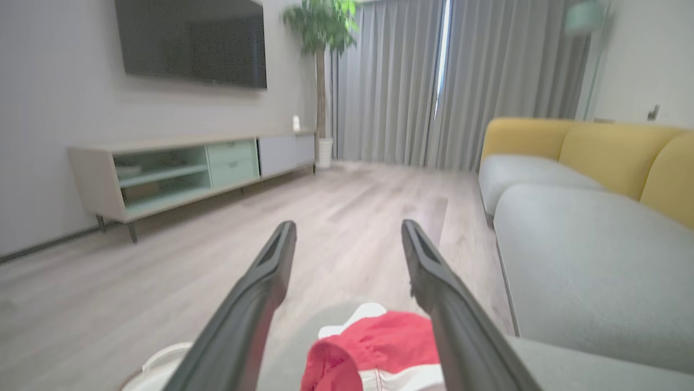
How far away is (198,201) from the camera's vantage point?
208.8 centimetres

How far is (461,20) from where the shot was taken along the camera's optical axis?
2.992 metres

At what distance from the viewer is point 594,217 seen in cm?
84.6

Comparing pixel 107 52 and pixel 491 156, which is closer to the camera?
pixel 107 52

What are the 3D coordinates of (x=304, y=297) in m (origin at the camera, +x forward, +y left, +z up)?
(1.030, 0.164, -0.350)

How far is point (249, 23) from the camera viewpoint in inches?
85.60

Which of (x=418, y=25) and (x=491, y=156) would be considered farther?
(x=418, y=25)

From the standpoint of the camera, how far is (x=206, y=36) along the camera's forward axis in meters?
1.838

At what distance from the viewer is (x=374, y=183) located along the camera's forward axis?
8.947 ft

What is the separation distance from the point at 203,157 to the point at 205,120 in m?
0.514

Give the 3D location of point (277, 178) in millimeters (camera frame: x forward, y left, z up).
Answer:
(2831, 746, 304)

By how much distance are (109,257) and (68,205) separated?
0.445m

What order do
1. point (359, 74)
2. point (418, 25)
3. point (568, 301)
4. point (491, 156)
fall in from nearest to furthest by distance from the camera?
point (568, 301), point (491, 156), point (418, 25), point (359, 74)

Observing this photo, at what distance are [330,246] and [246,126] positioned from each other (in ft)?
5.416

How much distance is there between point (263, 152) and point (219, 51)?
2.642ft

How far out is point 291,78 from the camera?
2.957 m

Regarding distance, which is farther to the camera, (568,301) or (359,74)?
(359,74)

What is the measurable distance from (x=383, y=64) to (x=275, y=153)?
2.122m

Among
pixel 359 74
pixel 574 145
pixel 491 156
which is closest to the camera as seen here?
pixel 574 145

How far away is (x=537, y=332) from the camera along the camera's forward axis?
58.6cm

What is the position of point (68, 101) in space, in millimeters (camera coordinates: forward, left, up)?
(1283, 1436, 547)

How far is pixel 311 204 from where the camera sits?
2065 mm

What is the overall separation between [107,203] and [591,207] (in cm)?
219.8
